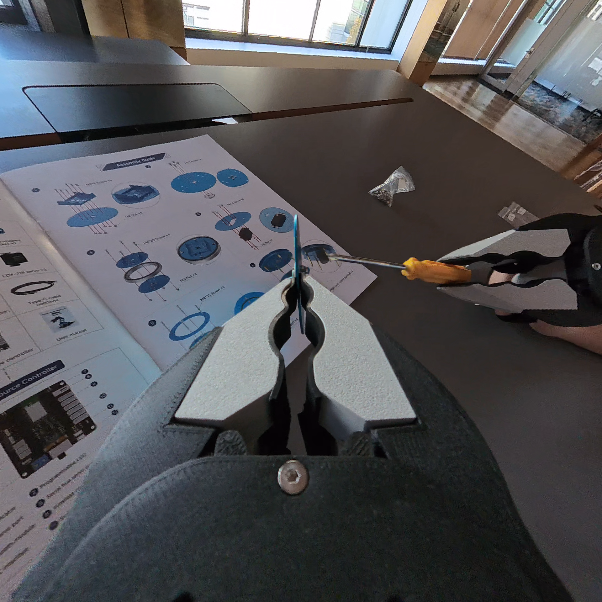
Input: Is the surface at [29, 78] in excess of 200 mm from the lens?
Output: Yes
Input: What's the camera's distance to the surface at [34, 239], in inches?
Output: 7.3 in
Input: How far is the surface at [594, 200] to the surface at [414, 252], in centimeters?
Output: 68.1 cm
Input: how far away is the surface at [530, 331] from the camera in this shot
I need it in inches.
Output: 11.6 in
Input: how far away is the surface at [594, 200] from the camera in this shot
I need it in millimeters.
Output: 623 mm
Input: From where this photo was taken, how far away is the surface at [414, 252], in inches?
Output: 12.6 in
